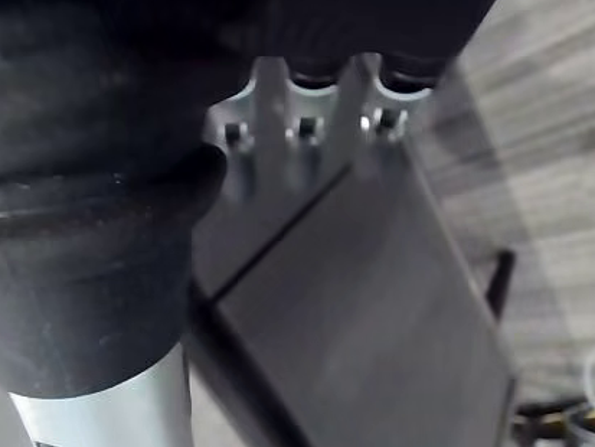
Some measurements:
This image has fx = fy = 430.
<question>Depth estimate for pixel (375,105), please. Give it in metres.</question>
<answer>0.158</answer>
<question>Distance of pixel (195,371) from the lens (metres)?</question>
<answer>0.246</answer>
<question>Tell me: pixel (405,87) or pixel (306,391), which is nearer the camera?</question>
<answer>pixel (405,87)</answer>
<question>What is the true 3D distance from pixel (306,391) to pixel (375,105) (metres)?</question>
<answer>0.218</answer>
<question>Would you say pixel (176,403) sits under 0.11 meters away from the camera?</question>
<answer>Yes</answer>
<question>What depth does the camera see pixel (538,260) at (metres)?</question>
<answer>0.720</answer>
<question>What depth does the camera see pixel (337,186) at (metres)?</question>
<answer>0.377</answer>
